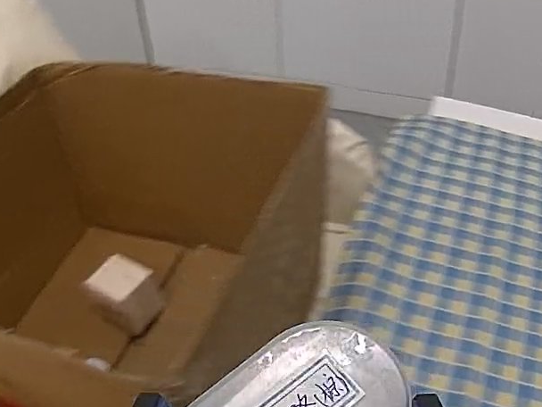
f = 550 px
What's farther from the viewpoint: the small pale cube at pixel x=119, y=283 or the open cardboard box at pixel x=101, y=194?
the open cardboard box

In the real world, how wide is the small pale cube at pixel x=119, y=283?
2.8 in

